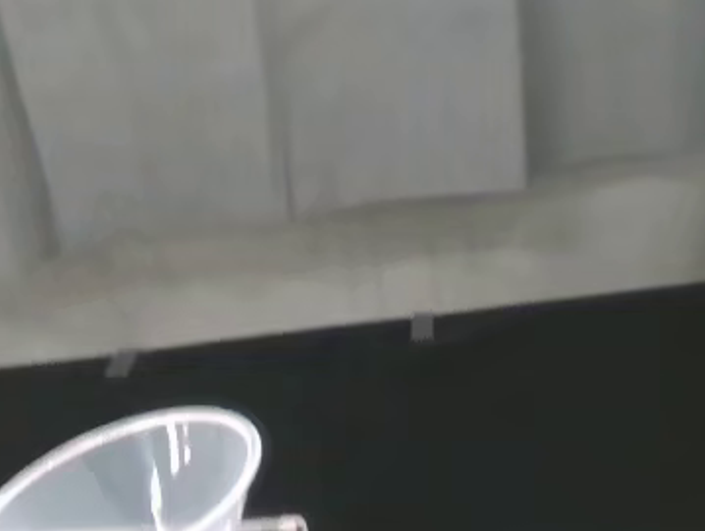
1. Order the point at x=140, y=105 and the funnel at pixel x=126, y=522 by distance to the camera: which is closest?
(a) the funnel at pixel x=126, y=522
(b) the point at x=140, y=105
(a) the funnel at pixel x=126, y=522
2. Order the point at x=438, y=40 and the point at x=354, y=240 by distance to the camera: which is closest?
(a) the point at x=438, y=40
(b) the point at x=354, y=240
(a) the point at x=438, y=40
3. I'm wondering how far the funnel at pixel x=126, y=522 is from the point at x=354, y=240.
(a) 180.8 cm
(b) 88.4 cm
(b) 88.4 cm
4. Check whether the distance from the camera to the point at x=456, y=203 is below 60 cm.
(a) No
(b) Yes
(a) No
